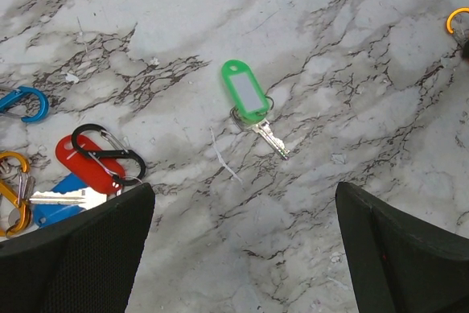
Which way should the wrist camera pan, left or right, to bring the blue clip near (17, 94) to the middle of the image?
left
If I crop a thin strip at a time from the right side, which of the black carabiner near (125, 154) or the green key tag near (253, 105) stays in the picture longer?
the black carabiner
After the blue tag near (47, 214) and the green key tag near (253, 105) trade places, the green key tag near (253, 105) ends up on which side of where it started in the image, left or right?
left
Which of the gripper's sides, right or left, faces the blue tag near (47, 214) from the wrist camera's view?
left
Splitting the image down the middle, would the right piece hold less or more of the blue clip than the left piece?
less
